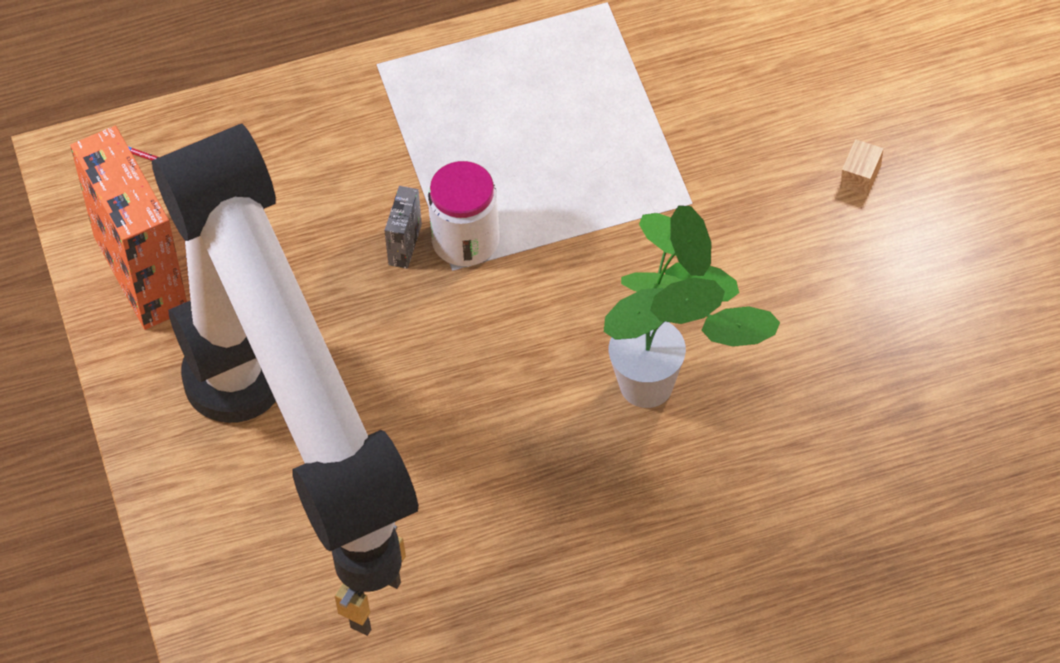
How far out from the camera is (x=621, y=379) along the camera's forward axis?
148.88 inches

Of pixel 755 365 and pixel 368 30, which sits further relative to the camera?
pixel 368 30

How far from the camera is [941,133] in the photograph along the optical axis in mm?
4048

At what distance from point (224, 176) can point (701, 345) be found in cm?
80.7

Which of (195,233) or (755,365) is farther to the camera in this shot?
(755,365)

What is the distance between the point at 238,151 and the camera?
3.328 m

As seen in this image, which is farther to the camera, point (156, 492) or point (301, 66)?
point (301, 66)

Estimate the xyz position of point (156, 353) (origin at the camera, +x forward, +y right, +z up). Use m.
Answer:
(3.894, -0.476, -0.028)

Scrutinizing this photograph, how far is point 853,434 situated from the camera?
3.807m

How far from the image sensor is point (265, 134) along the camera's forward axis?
4.073 m

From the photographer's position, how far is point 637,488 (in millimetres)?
3773

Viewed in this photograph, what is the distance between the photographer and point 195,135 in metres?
4.075

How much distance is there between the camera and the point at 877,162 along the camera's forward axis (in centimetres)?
397.9

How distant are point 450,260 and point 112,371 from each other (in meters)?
0.455

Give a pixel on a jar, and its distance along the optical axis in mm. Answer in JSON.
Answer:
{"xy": [464, 213], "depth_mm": 3850}

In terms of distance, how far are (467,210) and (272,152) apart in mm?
345

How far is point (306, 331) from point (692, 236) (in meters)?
0.547

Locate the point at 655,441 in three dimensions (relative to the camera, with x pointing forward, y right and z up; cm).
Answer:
(380.8, 15.6, -13.7)
